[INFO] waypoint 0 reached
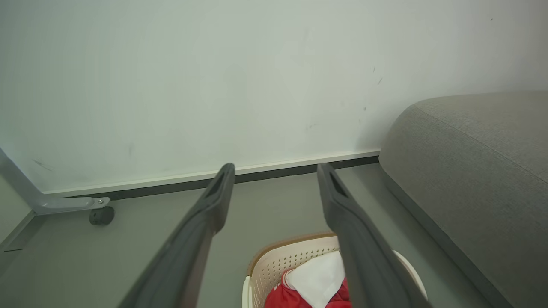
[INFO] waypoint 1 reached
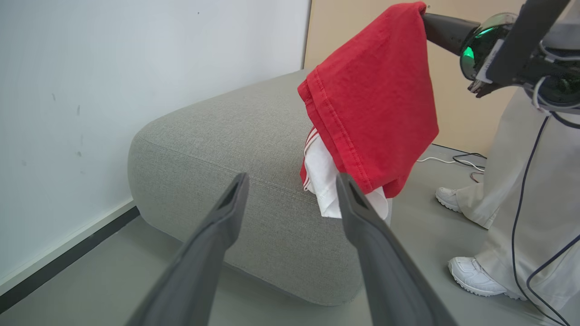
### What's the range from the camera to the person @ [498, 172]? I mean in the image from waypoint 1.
67.9 centimeters

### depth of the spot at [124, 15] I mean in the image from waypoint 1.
46.1 centimeters

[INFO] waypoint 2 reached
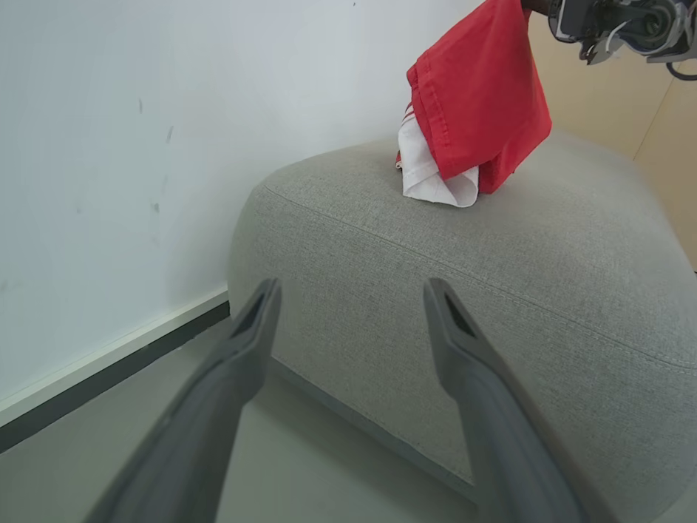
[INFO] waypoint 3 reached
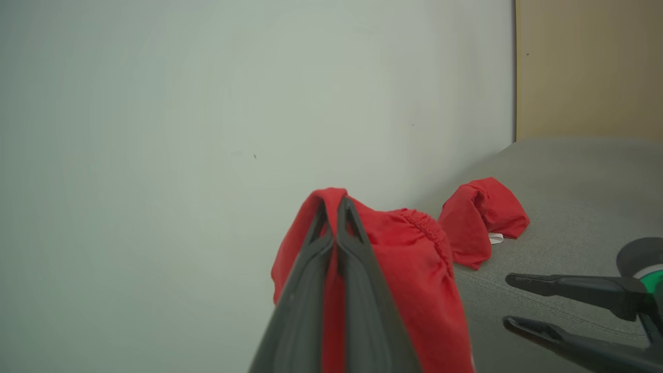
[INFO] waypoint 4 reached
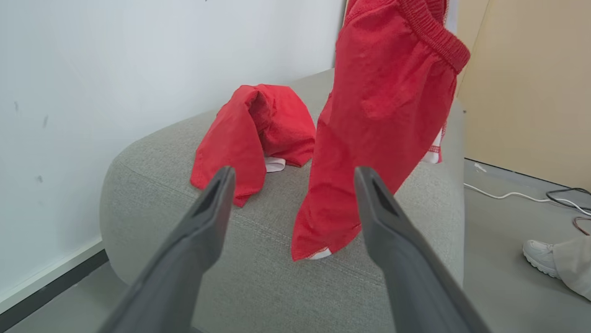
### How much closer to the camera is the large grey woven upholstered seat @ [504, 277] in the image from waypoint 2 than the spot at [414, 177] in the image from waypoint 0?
23.3 centimeters

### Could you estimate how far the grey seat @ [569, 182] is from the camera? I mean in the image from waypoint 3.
64.6 centimeters

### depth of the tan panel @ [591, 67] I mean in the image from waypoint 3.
93.6 centimeters

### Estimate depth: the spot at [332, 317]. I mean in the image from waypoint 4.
34.2 centimeters

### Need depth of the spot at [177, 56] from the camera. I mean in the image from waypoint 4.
67.0 centimeters

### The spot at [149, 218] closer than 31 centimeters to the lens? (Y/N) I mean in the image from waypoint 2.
N

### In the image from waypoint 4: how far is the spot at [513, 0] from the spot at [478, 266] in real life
105.3 centimeters

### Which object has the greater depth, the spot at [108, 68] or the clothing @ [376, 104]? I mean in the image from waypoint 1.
The spot at [108, 68]

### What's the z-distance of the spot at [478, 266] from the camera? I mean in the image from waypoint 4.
83.7 centimeters

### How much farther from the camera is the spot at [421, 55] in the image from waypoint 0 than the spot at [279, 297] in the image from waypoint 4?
27.8 centimeters

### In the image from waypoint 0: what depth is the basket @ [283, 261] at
45.1 centimeters

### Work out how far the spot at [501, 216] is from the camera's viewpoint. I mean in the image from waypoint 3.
49.5 centimeters

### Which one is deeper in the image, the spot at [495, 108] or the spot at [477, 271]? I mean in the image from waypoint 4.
The spot at [495, 108]

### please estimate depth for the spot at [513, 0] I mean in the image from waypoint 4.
114.6 centimeters

